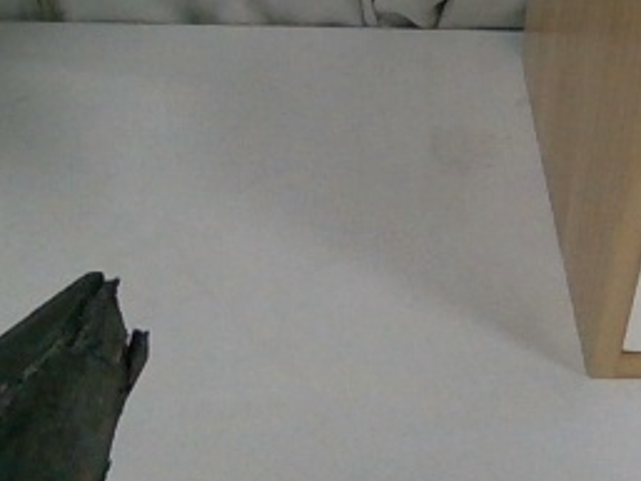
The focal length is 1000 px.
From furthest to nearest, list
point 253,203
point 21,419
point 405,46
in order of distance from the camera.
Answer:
point 405,46
point 253,203
point 21,419

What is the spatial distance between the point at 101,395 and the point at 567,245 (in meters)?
0.37

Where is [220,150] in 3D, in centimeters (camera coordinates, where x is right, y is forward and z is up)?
(-5.1, 53.0, 4.8)

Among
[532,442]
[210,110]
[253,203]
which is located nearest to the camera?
[532,442]

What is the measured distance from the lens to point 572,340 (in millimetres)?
419

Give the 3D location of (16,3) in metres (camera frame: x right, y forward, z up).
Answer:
(-0.189, 0.631, 0.149)

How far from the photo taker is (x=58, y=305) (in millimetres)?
94

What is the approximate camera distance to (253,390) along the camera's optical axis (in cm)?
40.7

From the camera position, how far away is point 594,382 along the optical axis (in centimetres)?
40.1

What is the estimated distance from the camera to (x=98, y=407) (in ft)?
0.33

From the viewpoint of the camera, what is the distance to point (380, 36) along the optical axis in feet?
2.05

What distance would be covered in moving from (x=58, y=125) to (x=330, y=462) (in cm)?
26.5

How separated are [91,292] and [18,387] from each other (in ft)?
0.05

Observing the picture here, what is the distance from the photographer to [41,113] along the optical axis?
0.56 m

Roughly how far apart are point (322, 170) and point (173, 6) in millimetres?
181

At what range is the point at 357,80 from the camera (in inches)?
22.95

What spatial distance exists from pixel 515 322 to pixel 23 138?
0.28 metres

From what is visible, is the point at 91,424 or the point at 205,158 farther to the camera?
the point at 205,158

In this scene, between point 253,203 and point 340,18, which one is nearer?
point 253,203

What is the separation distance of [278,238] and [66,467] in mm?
383

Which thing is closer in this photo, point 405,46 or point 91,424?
point 91,424

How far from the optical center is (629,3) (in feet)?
1.07

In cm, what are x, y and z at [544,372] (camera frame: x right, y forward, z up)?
(9.2, 40.7, -5.4)
